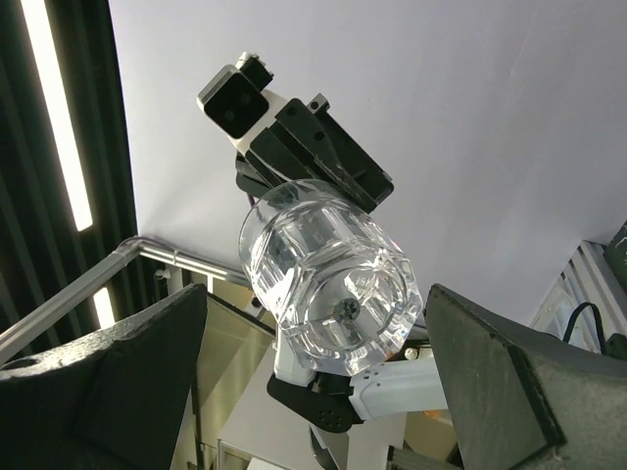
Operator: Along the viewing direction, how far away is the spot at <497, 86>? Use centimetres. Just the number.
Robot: 56.8
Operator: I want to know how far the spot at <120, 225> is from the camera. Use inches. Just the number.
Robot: 98.7
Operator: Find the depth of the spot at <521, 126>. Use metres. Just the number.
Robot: 0.587
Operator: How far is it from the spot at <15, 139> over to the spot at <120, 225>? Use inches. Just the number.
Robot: 35.0
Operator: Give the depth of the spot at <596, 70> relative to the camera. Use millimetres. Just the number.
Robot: 521
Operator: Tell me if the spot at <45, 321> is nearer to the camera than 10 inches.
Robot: No.
